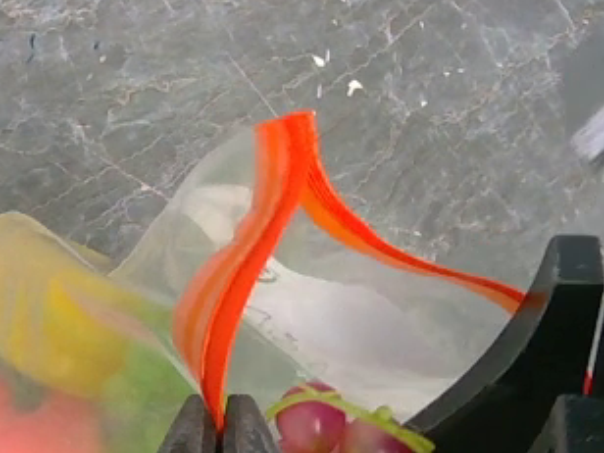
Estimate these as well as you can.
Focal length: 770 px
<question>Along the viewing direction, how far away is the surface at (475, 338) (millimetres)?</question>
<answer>444 millimetres</answer>
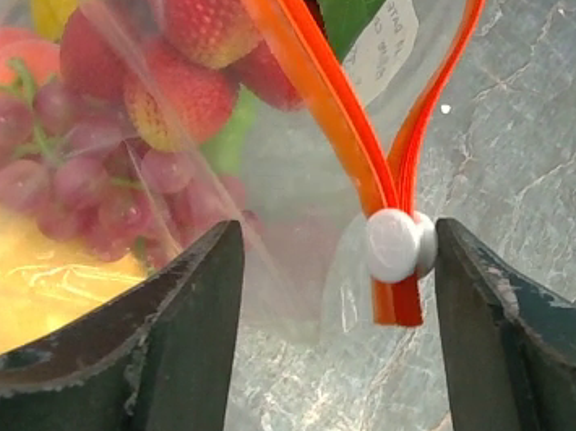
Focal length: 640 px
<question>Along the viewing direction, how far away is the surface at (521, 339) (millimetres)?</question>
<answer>80 millimetres</answer>
